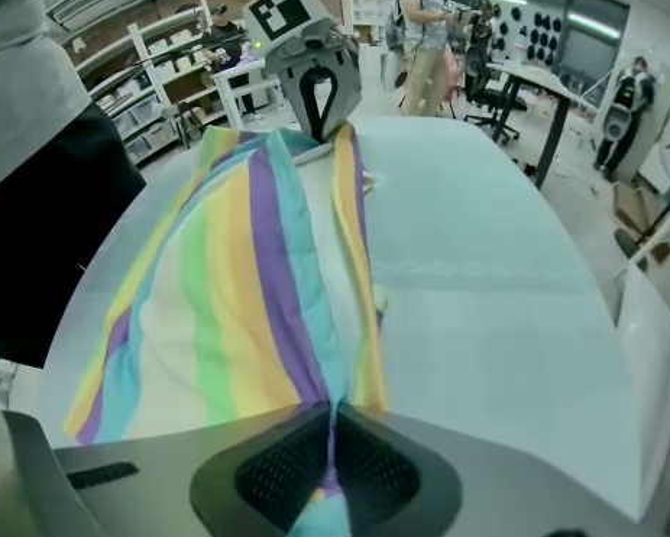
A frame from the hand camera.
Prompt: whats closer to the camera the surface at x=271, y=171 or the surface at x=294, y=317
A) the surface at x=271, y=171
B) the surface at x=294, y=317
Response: B) the surface at x=294, y=317

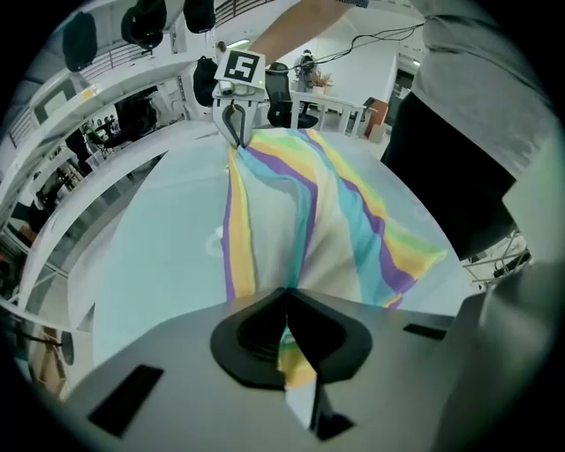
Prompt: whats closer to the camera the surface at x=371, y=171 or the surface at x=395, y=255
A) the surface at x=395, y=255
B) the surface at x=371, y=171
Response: A) the surface at x=395, y=255

